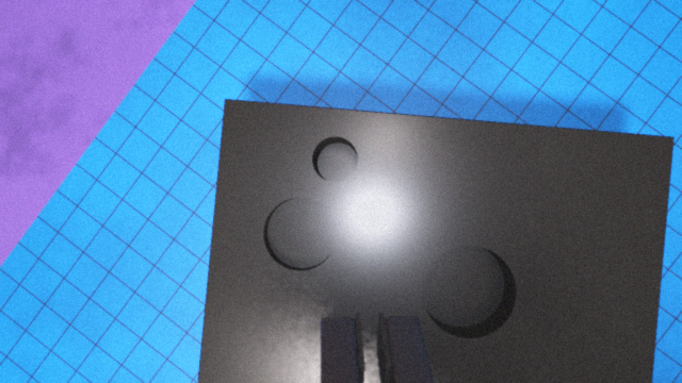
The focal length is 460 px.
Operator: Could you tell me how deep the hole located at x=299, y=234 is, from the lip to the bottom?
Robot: 7 millimeters
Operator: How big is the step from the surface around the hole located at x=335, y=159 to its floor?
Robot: 20 millimeters
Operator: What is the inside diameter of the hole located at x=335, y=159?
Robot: 16 millimeters
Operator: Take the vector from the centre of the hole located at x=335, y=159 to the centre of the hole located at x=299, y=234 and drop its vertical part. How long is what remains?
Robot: 29 millimeters
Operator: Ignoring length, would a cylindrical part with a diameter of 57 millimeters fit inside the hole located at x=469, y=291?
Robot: nope
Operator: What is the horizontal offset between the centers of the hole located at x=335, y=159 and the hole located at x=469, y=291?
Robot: 65 millimeters
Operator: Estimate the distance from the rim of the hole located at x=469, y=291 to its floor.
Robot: 14 millimeters
